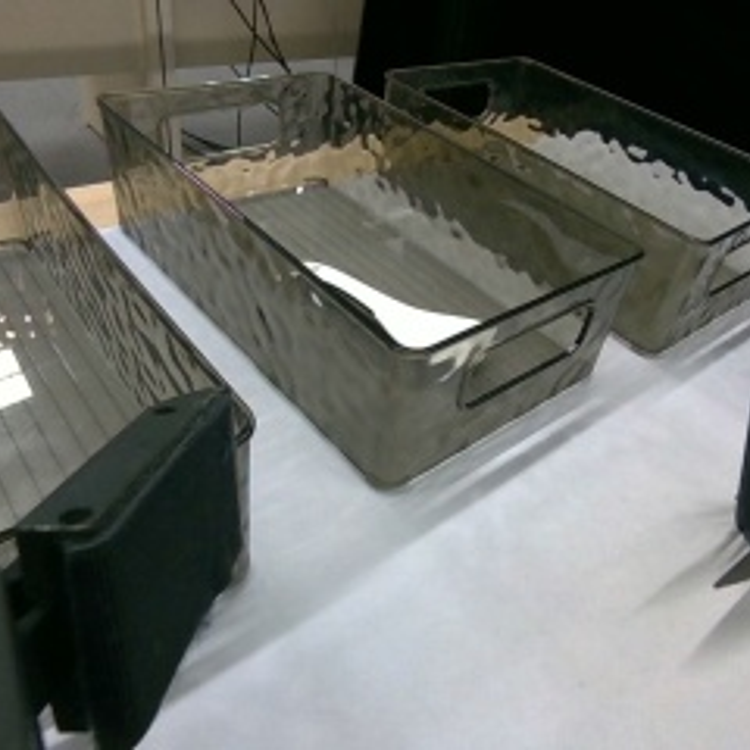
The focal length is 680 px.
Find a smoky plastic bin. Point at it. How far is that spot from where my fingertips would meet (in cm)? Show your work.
Where the fingertips would meet: at (495, 420), depth ≈ 11.4 cm
Smoky plastic bin: at (407, 285), depth ≈ 40.1 cm
Forward = object depth - fingertip depth = 40.1 - 11.4 = 28.7 cm
Right of the fingertips ≈ -2.7 cm
Down from the fingertips ≈ -6.0 cm
Total distance = √(forward² + right² + down²) = √(28.7² + (-2.7)² + (-6.0)²) = 29.4 cm
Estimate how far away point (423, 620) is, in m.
0.241
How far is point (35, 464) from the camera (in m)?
0.262
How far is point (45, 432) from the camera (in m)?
0.274
